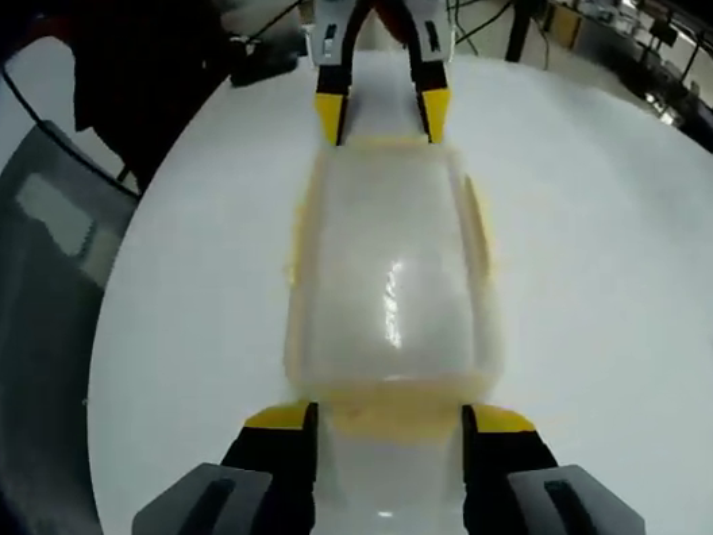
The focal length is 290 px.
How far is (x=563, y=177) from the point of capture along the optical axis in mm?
186

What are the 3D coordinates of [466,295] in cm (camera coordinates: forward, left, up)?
(14.9, -6.0, -1.5)

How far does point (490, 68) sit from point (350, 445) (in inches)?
17.66

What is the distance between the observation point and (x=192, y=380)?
0.14m

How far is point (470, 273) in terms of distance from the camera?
154mm

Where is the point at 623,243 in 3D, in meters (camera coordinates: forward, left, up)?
(0.151, -0.207, 0.022)

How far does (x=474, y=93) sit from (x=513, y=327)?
0.846ft

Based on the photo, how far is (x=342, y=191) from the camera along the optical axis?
19.4 centimetres

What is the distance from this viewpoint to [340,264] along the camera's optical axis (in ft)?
0.55

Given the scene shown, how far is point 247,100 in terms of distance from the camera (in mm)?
291

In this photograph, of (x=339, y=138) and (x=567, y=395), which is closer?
(x=567, y=395)

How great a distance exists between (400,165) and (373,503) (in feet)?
0.70

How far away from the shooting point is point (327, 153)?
0.22m

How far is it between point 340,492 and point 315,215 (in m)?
0.16

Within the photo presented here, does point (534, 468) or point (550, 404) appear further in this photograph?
point (550, 404)

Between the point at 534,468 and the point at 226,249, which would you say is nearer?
the point at 534,468

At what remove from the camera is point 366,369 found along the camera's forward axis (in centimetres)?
13.6
